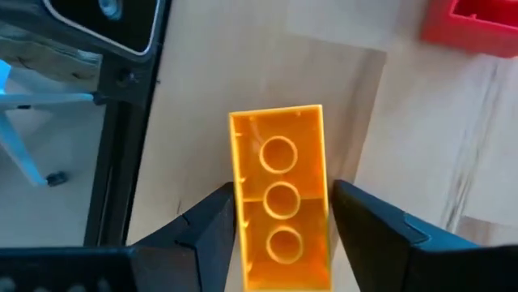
Q: State the distance between the gripper fingertips and the red block at (468, 24). Roughly is fine. Use a full sentence.
A: Distance from the claw tips to the red block at (468, 24) is estimated at 84 mm.
Q: From what the wrist cam shows, up or down to be dead-on the long orange block at (278, 134)? Use a full sentence.
A: Pointing the TCP at the long orange block at (278, 134) means moving it in the image up.
Q: Sideways, where's the long orange block at (278, 134) compared to the fingertips? Roughly is fine. Use a full sentence.
A: Lining my fingers up with the long orange block at (278, 134) takes a sideways move of 5 mm left.
